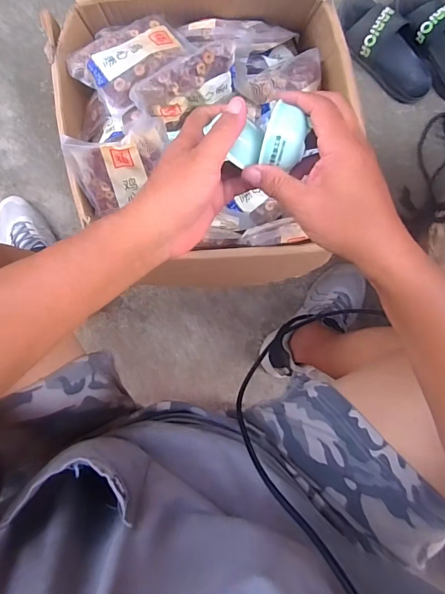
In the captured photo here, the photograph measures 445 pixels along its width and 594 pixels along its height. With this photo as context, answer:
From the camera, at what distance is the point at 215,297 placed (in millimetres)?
889

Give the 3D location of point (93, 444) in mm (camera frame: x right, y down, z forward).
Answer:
(-114, 123, 350)

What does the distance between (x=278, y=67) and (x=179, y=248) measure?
382mm

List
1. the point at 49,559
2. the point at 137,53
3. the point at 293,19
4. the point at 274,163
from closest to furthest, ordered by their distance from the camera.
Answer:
the point at 49,559, the point at 274,163, the point at 137,53, the point at 293,19

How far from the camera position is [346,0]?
0.815 m

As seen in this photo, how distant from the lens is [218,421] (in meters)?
0.484

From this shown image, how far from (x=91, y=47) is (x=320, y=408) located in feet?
1.866

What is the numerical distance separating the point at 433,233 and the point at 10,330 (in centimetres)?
64.8

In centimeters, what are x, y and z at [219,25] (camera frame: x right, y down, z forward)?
(-0.4, -36.6, 48.1)

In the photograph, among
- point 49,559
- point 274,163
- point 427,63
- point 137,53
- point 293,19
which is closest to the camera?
point 49,559

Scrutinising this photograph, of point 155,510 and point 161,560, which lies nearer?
point 161,560

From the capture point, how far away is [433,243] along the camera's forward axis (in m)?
0.680

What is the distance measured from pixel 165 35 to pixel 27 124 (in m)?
0.437

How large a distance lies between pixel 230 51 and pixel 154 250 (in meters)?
0.330

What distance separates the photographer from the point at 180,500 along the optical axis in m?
0.330

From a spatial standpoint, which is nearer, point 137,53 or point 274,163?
point 274,163

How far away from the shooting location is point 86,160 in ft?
1.570

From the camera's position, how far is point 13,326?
0.286 metres

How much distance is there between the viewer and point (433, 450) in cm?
45.9

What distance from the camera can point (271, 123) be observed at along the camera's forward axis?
313 millimetres

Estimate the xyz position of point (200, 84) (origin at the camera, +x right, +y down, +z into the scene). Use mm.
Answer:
(-30, -288, 491)

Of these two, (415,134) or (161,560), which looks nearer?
(161,560)
